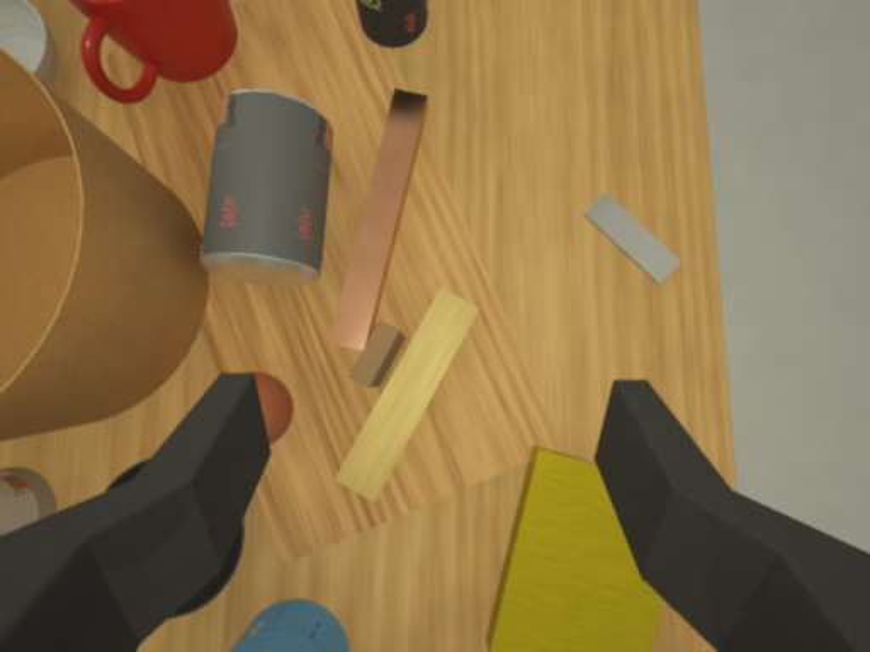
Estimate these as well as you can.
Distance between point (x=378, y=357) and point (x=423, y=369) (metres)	0.051
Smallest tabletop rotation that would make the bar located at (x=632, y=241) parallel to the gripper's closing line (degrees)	44
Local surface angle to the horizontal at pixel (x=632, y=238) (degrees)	0
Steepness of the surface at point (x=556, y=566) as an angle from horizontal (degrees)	0
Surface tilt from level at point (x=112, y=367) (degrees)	87
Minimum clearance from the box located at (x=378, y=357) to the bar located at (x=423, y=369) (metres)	0.005
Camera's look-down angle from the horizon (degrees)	83
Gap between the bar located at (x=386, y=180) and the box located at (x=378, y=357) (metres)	0.005
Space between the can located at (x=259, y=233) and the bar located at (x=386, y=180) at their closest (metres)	0.016
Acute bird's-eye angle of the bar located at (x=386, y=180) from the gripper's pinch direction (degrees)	78
